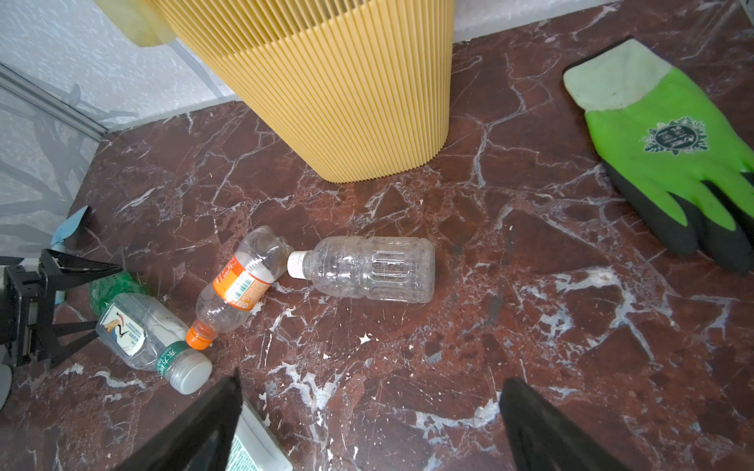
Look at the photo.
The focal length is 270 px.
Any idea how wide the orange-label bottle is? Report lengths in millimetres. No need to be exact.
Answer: 53 mm.
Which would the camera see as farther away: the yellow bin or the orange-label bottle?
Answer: The orange-label bottle.
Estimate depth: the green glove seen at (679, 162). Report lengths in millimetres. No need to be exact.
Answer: 238 mm.
